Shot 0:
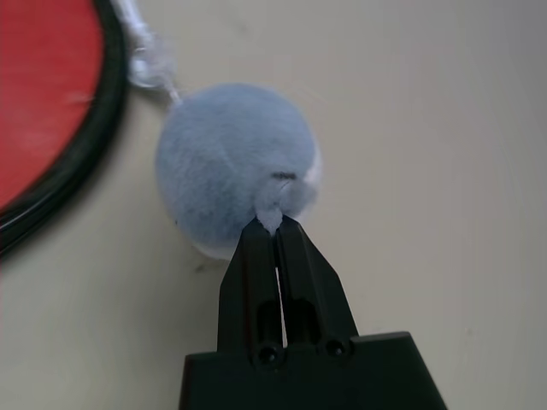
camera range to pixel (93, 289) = 16 centimetres
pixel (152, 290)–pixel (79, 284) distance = 3 centimetres
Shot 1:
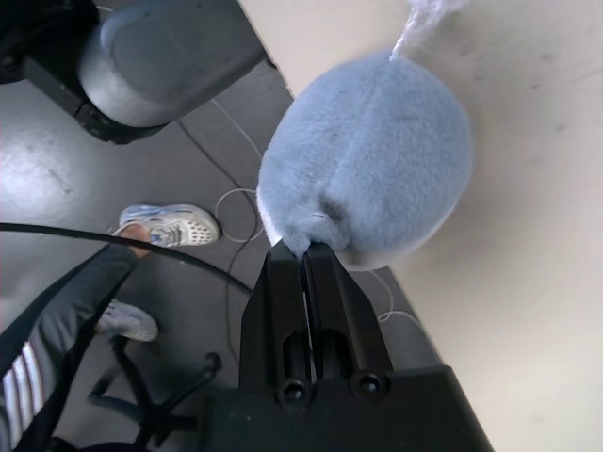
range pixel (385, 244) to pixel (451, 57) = 9 centimetres
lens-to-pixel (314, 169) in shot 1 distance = 15 centimetres
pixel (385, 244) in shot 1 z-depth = 16 centimetres
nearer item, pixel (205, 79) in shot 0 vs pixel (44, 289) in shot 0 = Pixel (44, 289) in shot 0
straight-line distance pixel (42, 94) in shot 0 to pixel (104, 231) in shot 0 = 7 centimetres
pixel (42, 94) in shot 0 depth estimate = 16 centimetres
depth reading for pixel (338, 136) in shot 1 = 15 centimetres
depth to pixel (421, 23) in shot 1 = 17 centimetres
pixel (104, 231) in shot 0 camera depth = 16 centimetres
